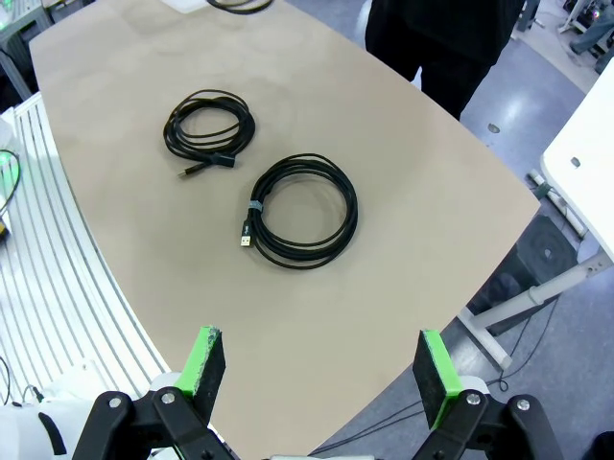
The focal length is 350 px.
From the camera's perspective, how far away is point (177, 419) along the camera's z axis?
0.08 m

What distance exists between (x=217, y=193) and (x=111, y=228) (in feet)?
0.53

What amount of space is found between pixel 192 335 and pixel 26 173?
660 mm

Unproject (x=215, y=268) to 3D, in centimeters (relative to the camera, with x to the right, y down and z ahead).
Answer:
(-11.8, 4.0, 42.5)

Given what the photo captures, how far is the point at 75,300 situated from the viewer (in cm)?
52.7

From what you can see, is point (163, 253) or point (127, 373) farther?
point (127, 373)

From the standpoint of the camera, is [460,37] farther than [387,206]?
Yes

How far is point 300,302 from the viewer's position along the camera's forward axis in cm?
41.5

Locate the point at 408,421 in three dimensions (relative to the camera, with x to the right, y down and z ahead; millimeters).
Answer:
(377, 698, 1154)

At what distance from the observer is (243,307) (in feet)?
1.34

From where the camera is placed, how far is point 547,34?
2603mm

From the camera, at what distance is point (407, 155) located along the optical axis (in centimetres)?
52.0

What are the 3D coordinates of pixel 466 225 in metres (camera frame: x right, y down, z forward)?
(0.232, -0.017, 0.476)

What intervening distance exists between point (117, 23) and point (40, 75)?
0.23 meters

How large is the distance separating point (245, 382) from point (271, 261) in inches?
5.91

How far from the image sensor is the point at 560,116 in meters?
1.98

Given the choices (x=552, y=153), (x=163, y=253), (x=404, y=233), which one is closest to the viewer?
(x=163, y=253)

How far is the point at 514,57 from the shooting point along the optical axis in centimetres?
224.7

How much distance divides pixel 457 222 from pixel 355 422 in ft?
3.20

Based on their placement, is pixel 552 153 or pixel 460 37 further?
pixel 460 37

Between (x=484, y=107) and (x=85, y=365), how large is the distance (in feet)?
7.54

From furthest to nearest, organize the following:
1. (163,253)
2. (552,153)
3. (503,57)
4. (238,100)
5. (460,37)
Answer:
(503,57), (460,37), (552,153), (238,100), (163,253)

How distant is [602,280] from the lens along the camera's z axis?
143.6 cm
